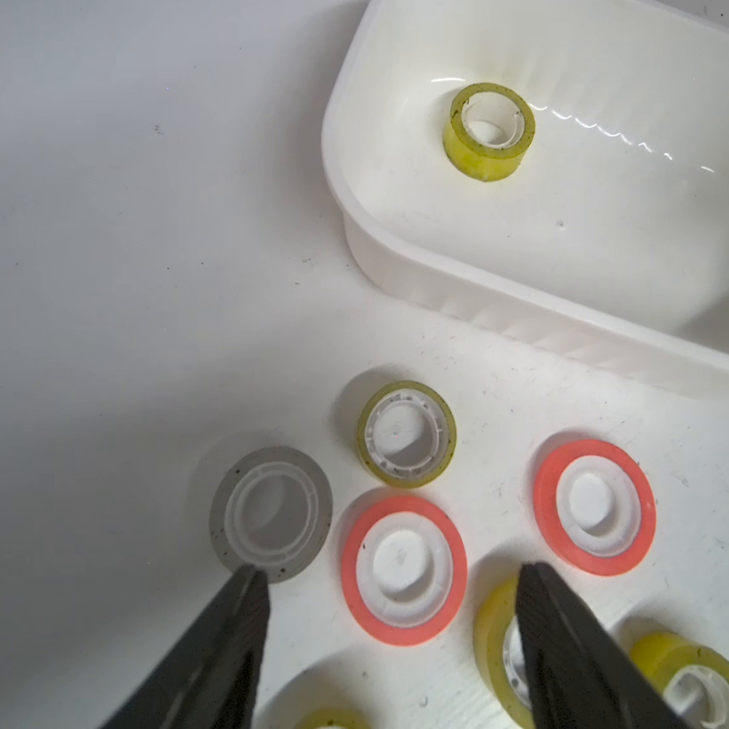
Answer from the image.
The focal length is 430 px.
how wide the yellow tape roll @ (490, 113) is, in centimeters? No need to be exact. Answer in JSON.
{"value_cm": 4}

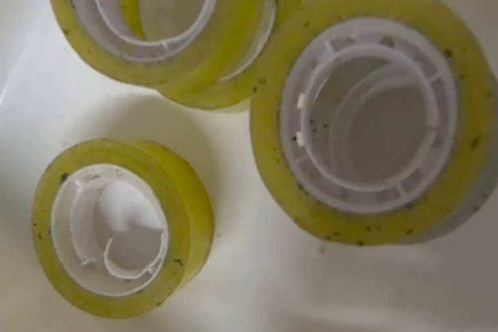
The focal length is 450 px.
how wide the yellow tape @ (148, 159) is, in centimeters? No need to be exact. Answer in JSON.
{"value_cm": 5}

